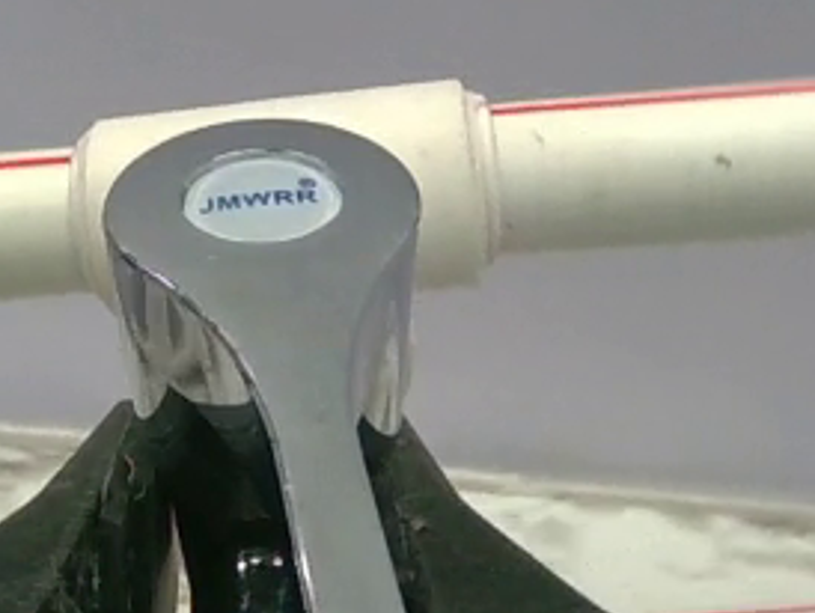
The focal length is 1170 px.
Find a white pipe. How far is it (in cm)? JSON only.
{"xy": [762, 159], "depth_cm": 17.9}
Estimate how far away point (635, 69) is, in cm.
51.2
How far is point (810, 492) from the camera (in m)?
0.618
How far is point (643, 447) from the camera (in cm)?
63.0
